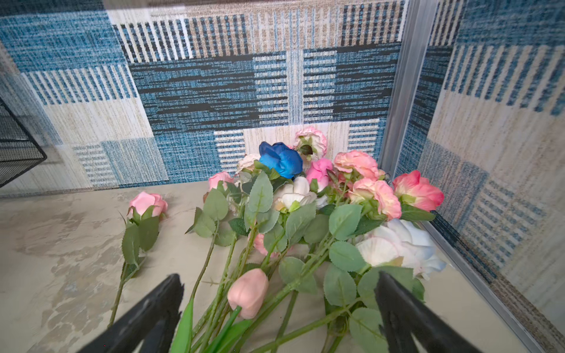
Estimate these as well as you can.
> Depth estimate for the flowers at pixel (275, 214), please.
Around 26.7 cm.
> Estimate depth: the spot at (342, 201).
Around 33.6 cm.
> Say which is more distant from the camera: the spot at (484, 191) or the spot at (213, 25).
The spot at (213, 25).
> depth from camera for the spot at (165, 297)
Around 8.2 cm.
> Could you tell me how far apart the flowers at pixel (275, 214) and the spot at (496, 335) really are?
Around 26.5 cm.
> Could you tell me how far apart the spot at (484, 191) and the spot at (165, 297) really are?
Around 40.1 cm.
